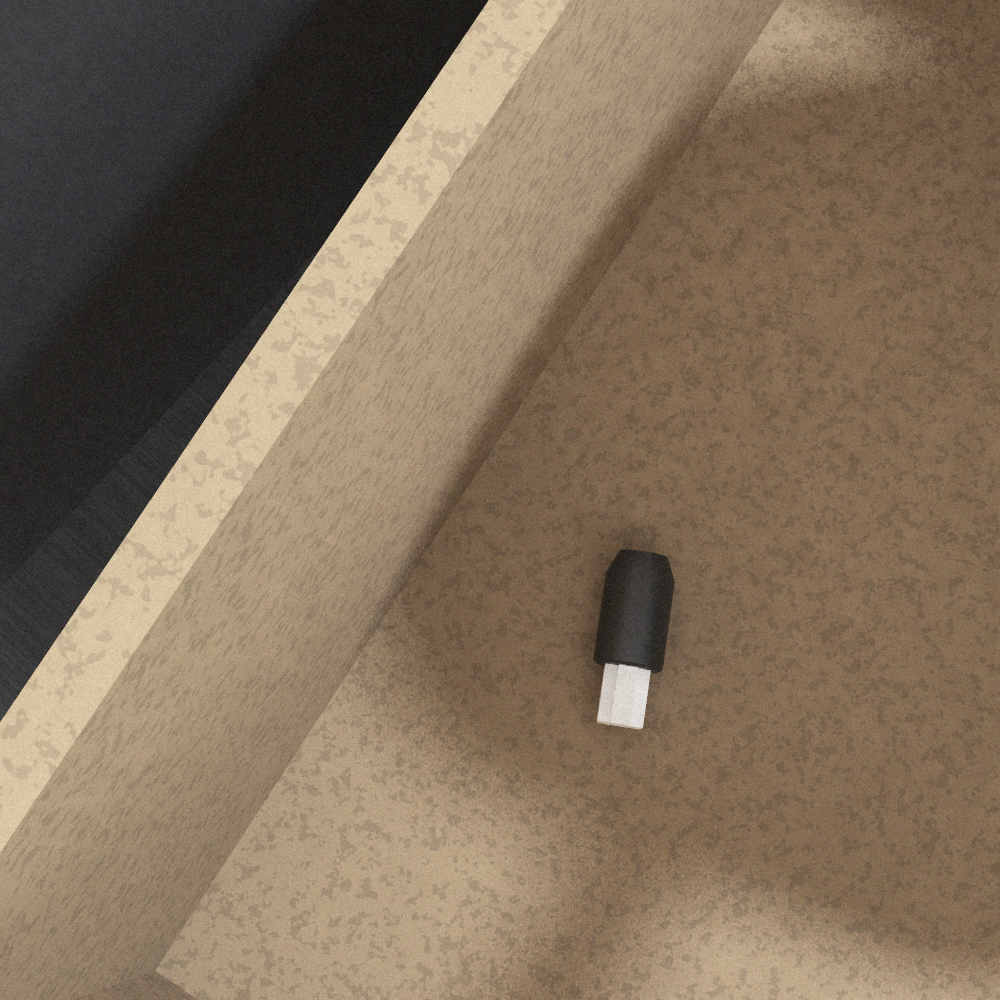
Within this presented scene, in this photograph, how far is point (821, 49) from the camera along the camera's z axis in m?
0.510

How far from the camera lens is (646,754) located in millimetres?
475

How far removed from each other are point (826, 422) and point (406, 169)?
239 mm

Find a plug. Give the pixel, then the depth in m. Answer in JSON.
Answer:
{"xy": [632, 633], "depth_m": 0.466}

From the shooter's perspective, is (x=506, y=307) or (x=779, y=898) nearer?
(x=506, y=307)

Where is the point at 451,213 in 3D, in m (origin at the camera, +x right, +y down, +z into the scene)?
(-0.008, -0.045, 0.290)

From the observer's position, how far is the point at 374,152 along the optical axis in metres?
0.486

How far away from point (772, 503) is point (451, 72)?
0.232 m

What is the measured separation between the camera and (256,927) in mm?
468

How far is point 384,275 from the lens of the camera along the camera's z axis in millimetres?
273

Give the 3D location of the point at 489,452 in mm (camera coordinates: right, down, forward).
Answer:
(-3, -13, 489)

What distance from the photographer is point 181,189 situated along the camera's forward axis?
0.399 meters

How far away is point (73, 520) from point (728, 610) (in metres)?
0.174

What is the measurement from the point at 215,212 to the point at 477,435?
82mm

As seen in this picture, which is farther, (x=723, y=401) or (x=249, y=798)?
(x=723, y=401)

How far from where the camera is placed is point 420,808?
18.63 inches

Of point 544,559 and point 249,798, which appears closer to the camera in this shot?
point 249,798

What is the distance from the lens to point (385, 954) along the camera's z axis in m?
0.467
